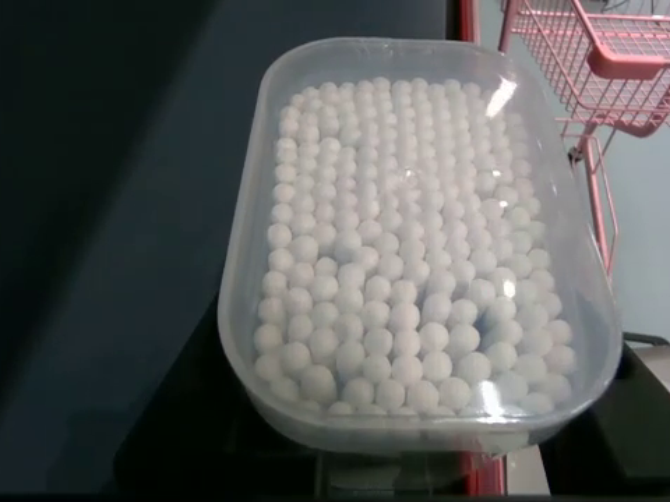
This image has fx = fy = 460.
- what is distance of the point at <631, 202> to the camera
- 133.4 cm
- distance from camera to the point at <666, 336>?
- 110.9 cm
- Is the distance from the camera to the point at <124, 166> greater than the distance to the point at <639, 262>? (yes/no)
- no
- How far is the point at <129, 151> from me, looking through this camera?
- 19.6 cm
